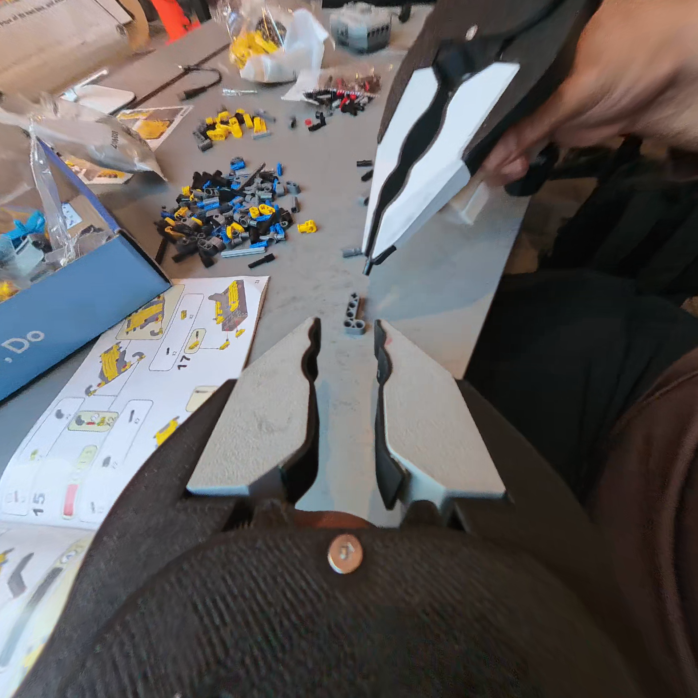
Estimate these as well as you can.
the spot at pixel (336, 238) distance to camera = 254 mm.
the spot at pixel (208, 23) observed depth = 638 mm.
distance to the spot at pixel (36, 45) minus distance to the spot at pixel (679, 371) = 112 mm.
